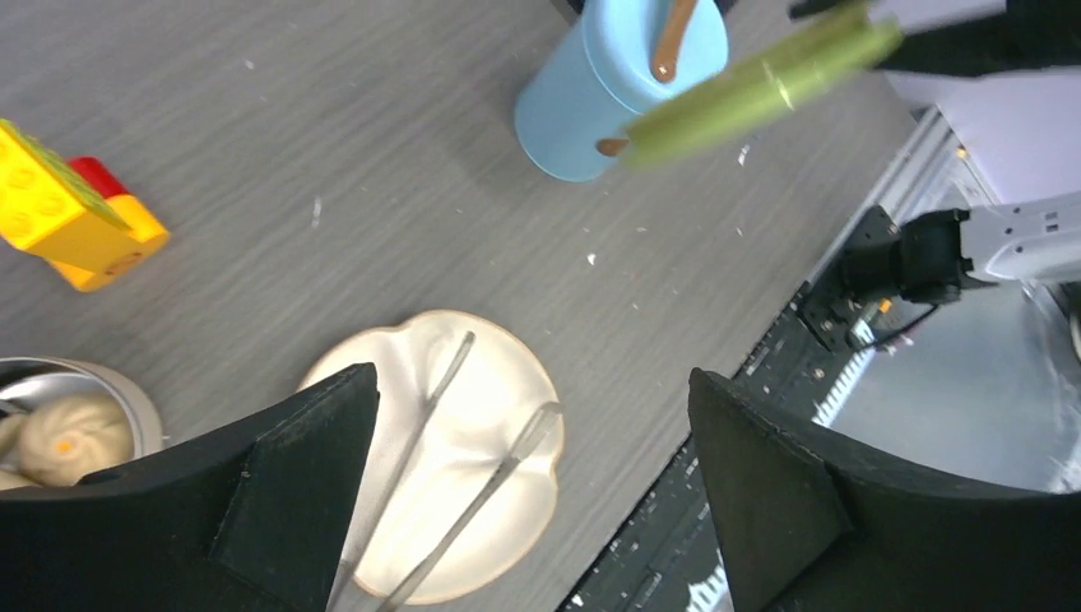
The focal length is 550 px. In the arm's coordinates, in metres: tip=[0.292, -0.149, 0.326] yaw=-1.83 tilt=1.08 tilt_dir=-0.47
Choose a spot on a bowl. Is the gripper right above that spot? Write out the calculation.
Bowl: at (501, 388)
Spot straight below the gripper: (397, 393)
Error right in the image ≈ 0.082 m
Error up in the image ≈ 0.005 m
Image right, in the arm's axes = (cos(yaw), sin(yaw)) = (cos(-1.83), sin(-1.83)) = (-0.256, -0.967)
Image up, in the arm's axes = (-sin(yaw), cos(yaw)) = (0.967, -0.256)
Move = error right × image right + error up × image up = 0.082 × (-0.256, -0.967) + 0.005 × (0.967, -0.256) = (-0.016, -0.081) m
Target = tip + move = (0.292, -0.149) + (-0.016, -0.081) = (0.276, -0.230) m
Length of the move = √((-0.016)² + (-0.081)²) = 0.083 m
Lined up (within 0.02 m)? 0.083 ≥ 0.02, so no
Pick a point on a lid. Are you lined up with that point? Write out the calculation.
Lid: at (609, 38)
Spot straight below the gripper: (397, 393)
Error right in the image ≈ 0.106 m
Error up in the image ≈ 0.227 m
Image right, in the arm's axes = (cos(yaw), sin(yaw)) = (cos(-1.83), sin(-1.83)) = (-0.256, -0.967)
Image up, in the arm's axes = (-sin(yaw), cos(yaw)) = (0.967, -0.256)
Move = error right × image right + error up × image up = 0.106 × (-0.256, -0.967) + 0.227 × (0.967, -0.256) = (0.192, -0.161) m
Target = tip + move = (0.292, -0.149) + (0.192, -0.161) = (0.484, -0.310) m
Length of the move = √(0.192² + (-0.161)²) = 0.251 m
Lined up (within 0.02 m)? 0.251 ≥ 0.02, so no
